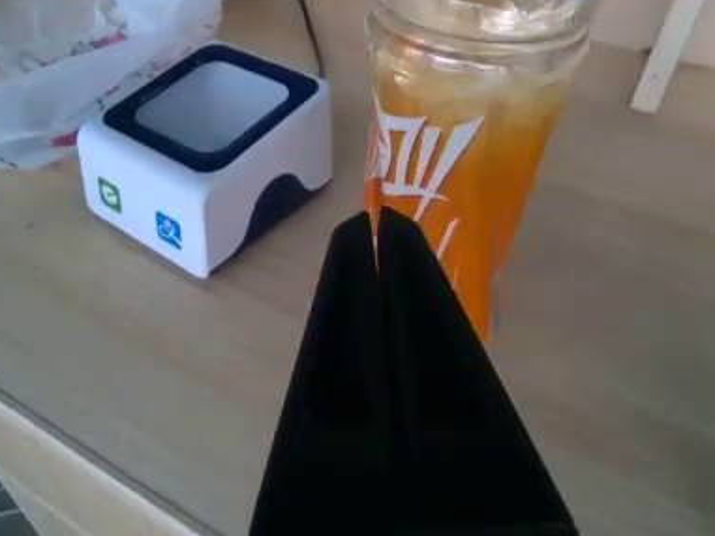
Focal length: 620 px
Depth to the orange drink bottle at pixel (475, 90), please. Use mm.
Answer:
174 millimetres
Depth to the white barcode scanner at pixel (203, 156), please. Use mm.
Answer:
285 millimetres
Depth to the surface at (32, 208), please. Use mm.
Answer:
345 millimetres
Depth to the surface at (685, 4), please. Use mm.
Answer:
408 millimetres
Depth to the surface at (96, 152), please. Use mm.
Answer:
303 millimetres
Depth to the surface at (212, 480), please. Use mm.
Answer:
242 millimetres
